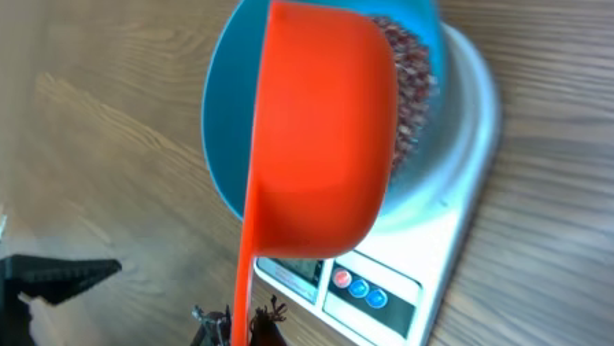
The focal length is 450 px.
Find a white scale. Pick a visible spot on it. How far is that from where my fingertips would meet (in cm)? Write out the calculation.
Where the fingertips would meet: pixel (249, 337), depth ≈ 9.5 cm
White scale: pixel (373, 290), depth ≈ 29.3 cm
Ahead = object depth - fingertip depth = 29.3 - 9.5 = 19.8 cm
Right of the fingertips ≈ 8.2 cm
Down from the fingertips ≈ 4.2 cm
Total distance = sqrt(ahead^2 + right^2 + down^2) = sqrt(19.8^2 + 8.2^2 + 4.2^2) = 21.8 cm
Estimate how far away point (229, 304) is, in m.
0.418
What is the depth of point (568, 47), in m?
0.245
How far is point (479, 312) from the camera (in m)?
0.263
